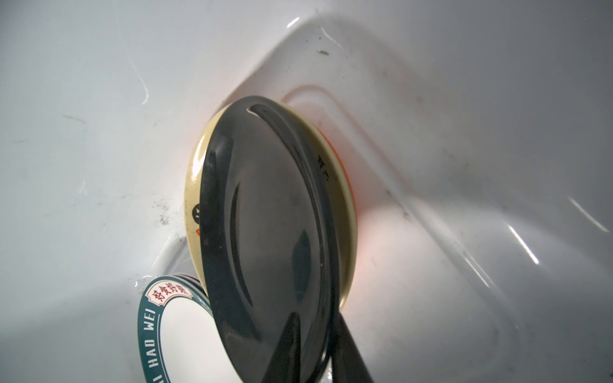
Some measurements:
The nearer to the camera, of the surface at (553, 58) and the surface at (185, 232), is the surface at (553, 58).
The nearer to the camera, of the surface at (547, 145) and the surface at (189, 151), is the surface at (547, 145).
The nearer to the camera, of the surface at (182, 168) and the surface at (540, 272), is the surface at (540, 272).
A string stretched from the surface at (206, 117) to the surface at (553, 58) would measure 19.1 cm.
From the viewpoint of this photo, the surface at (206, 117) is 16.3 cm away.
